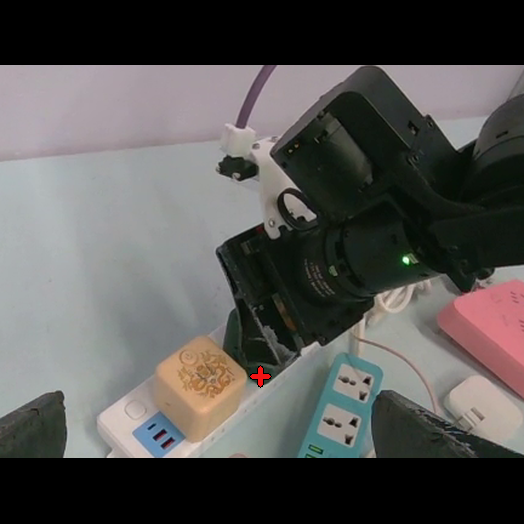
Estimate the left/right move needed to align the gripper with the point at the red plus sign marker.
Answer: Right 0.034m.
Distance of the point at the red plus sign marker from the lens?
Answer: 0.462m.
